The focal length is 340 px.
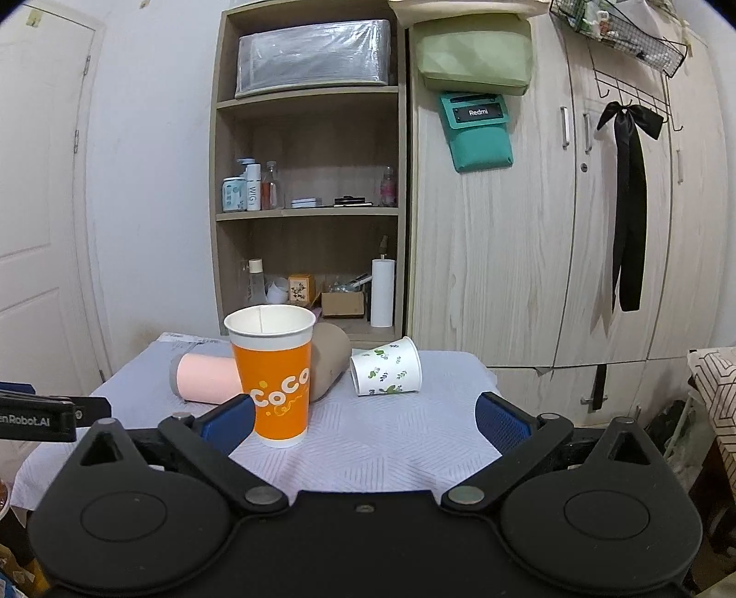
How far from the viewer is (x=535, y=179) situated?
656mm

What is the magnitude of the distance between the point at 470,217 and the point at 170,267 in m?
1.131

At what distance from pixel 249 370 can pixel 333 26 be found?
823 mm

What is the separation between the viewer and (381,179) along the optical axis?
100.6cm

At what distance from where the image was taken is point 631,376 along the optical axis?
800 millimetres

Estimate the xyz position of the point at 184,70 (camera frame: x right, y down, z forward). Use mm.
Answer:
(-705, -979, 951)

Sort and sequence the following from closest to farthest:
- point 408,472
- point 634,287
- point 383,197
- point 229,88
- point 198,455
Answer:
point 198,455 → point 408,472 → point 634,287 → point 229,88 → point 383,197

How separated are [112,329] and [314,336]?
4.700 ft

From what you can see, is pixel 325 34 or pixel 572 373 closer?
pixel 325 34

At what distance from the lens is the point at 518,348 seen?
30.83 inches

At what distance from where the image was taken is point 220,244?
0.846 metres

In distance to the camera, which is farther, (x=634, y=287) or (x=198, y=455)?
(x=634, y=287)

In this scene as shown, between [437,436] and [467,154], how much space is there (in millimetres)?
561

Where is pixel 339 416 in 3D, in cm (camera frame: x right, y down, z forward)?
(-2.8, 11.8, 40.1)

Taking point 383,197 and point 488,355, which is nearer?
point 488,355

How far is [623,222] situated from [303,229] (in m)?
0.918

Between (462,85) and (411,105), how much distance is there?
0.149 meters

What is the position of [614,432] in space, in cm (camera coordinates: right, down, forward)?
(6.5, 3.0, 6.8)

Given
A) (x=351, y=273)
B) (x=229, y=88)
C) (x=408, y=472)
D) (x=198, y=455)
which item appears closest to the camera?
(x=198, y=455)

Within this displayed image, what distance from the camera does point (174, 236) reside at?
46.25 inches

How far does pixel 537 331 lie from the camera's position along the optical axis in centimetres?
76.7

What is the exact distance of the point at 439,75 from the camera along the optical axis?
53.2 cm

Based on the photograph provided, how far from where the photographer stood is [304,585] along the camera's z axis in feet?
0.121
